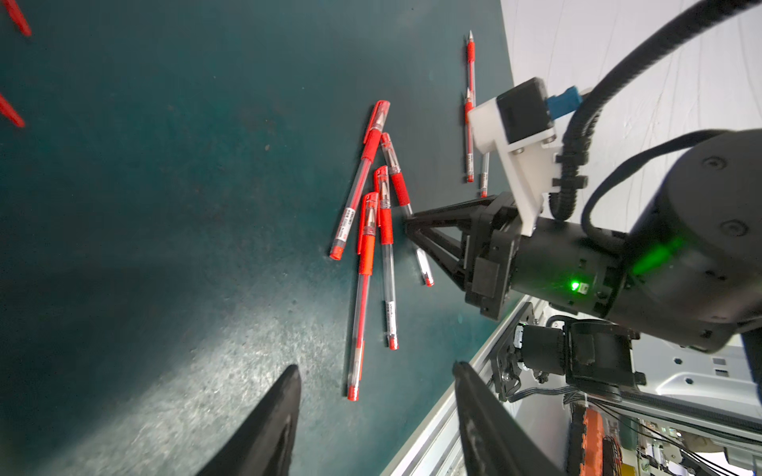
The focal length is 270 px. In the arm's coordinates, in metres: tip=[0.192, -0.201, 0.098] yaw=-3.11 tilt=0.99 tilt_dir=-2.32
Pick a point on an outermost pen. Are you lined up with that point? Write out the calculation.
Outermost pen: at (379, 114)
Spot straight below the gripper: (266, 342)
Error right in the image ≈ 0.086 m
Error up in the image ≈ 0.167 m
Image right, in the arm's axes = (cos(yaw), sin(yaw)) = (cos(-3.11), sin(-3.11)) = (-1.000, -0.032)
Image up, in the arm's axes = (-sin(yaw), cos(yaw)) = (0.032, -1.000)
Move = error right × image right + error up × image up = 0.086 × (-1.000, -0.032) + 0.167 × (0.032, -1.000) = (-0.081, -0.170) m
Target = tip + move = (0.192, -0.201) + (-0.081, -0.170) = (0.111, -0.371) m
Distance to move = √((-0.081)² + (-0.170)²) = 0.188 m
Lined up (within 0.02 m)? 0.188 ≥ 0.02, so no
